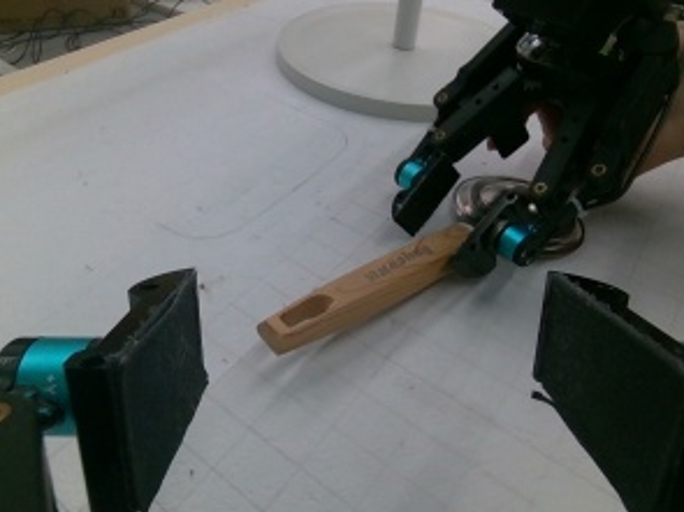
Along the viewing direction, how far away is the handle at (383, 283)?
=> Around 0.212 m.
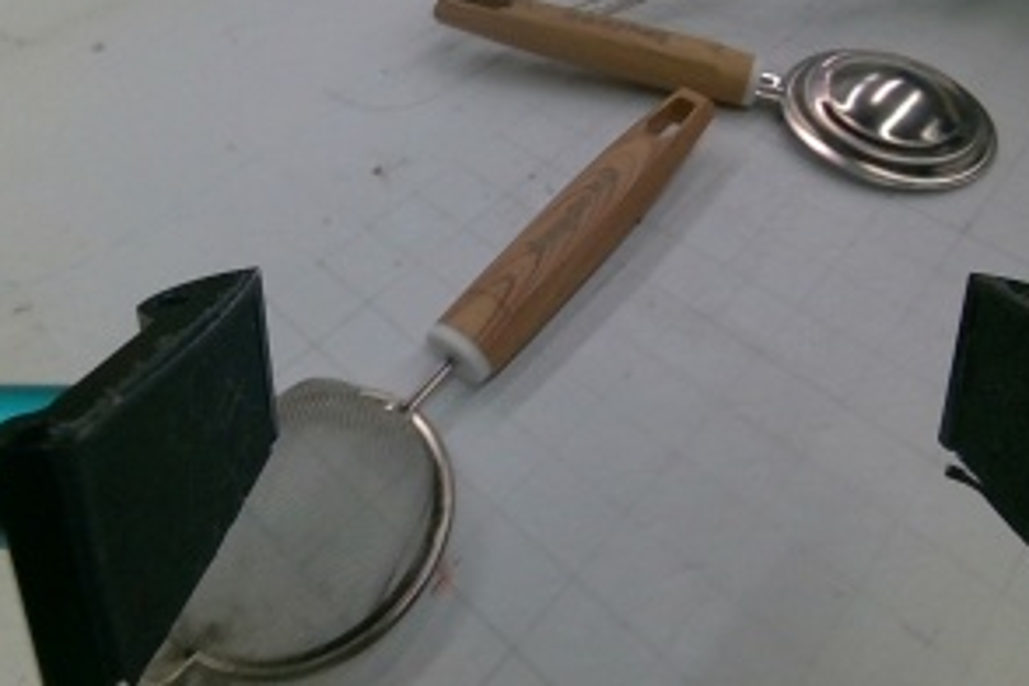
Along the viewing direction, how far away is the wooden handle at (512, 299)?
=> Around 0.198 m.
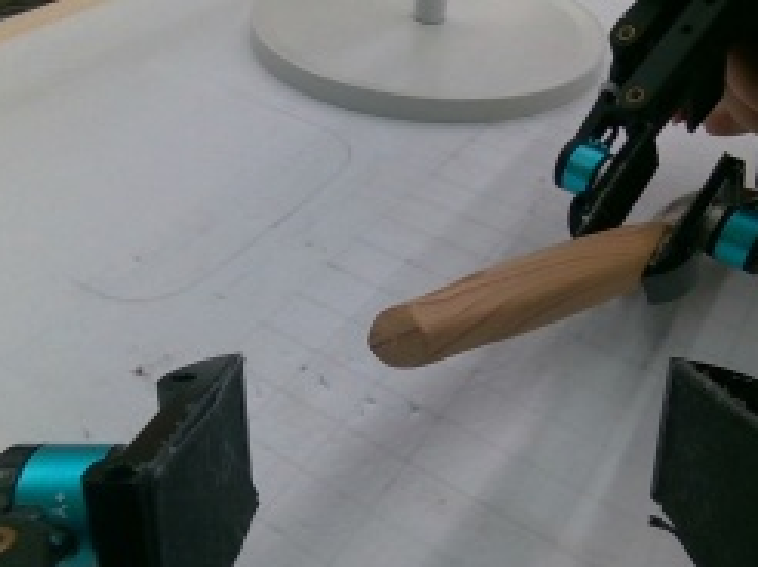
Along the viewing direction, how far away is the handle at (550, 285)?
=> Around 0.157 m.
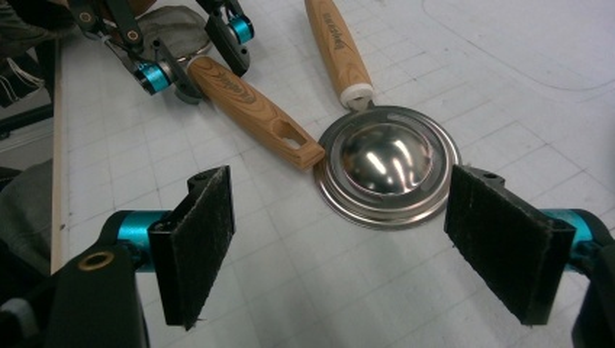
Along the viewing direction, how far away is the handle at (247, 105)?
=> Around 0.172 m.
